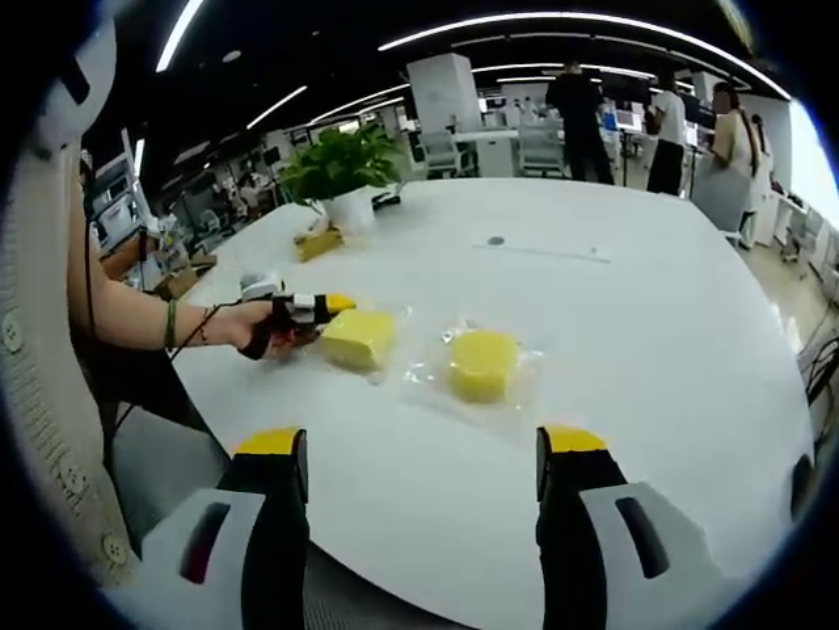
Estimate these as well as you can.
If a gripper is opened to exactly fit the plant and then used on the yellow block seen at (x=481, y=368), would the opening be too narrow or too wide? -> too wide
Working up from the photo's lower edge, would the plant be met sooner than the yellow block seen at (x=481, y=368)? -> no
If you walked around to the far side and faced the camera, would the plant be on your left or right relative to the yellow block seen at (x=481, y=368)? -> right
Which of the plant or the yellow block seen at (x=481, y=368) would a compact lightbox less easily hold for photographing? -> the plant
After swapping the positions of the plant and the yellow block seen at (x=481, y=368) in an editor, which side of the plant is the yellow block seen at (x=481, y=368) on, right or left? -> left
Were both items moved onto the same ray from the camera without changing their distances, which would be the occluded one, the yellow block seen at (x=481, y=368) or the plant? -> the plant
